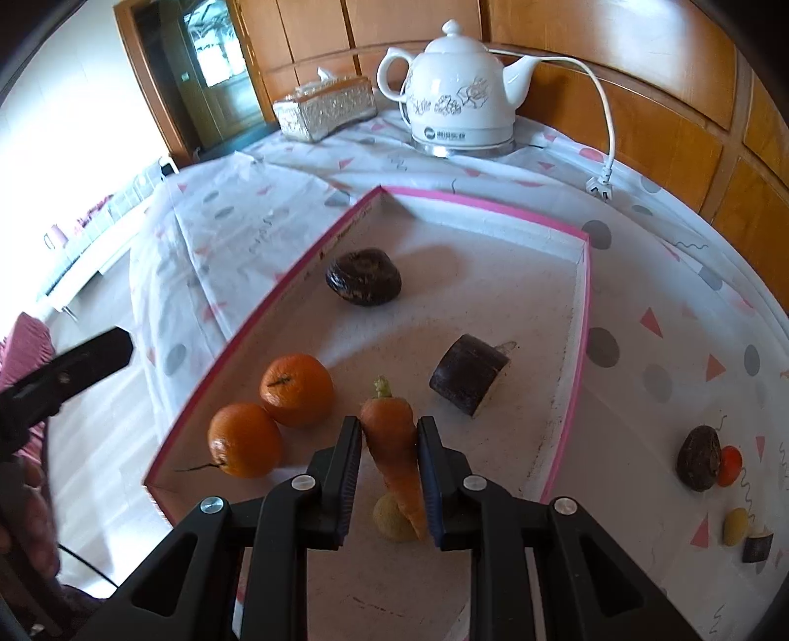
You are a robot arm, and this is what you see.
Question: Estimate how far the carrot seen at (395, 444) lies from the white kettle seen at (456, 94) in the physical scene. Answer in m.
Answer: The vector from the white kettle seen at (456, 94) to the carrot seen at (395, 444) has a length of 0.368 meters.

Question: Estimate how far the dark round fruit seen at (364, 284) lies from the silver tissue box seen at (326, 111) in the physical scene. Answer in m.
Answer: The vector from the silver tissue box seen at (326, 111) to the dark round fruit seen at (364, 284) has a length of 0.458 meters.

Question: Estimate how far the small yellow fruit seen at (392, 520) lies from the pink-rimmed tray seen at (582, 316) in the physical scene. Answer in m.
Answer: The vector from the pink-rimmed tray seen at (582, 316) to the small yellow fruit seen at (392, 520) has a length of 0.148 meters.

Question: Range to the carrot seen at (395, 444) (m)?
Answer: Along the camera's viewing axis, the carrot seen at (395, 444) is 0.109 meters out.

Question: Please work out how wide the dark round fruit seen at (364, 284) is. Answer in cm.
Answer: The true width of the dark round fruit seen at (364, 284) is 4.5 centimeters.

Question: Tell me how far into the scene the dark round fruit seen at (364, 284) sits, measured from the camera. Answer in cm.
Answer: Relative to the camera, the dark round fruit seen at (364, 284) sits at a depth of 18.3 centimeters.

